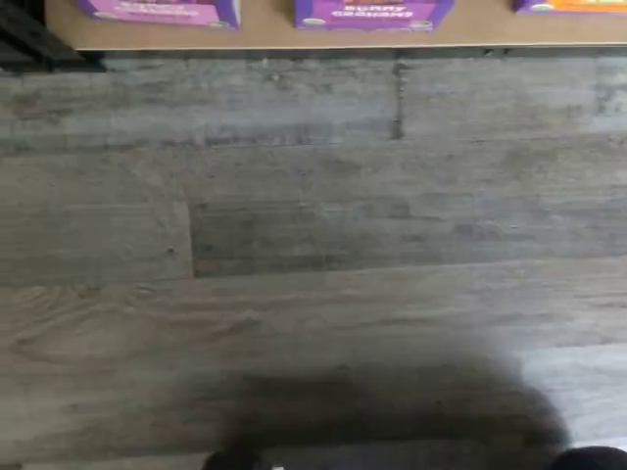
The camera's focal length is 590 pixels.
Q: Find the real distance, not the image one, between the surface at column 322, row 78 and the surface at column 550, row 425. [centimetres] Reply in plain English.
A: Straight-line distance, the surface at column 322, row 78 to the surface at column 550, row 425: 47.3 cm.
Q: what depth is the surface at column 596, row 313 at
[centimetres] Answer in a sentence.
A: From where the picture was taken, the surface at column 596, row 313 is about 68.2 cm away.
Q: How much is the distance from the surface at column 555, row 253 to the surface at column 265, row 315, in centimetres? Answer in a sentence.
A: The real-world distance between the surface at column 555, row 253 and the surface at column 265, row 315 is approximately 33.7 cm.
Q: How far does the camera sit from the surface at column 550, row 425, in centimetres? Answer in a sentence.
A: The surface at column 550, row 425 is at a depth of 68.7 cm.
Q: Work out how far the surface at column 265, row 315 is from the camera's viewpoint. [centimetres] Answer in a sentence.
A: The surface at column 265, row 315 is at a depth of 66.4 cm.
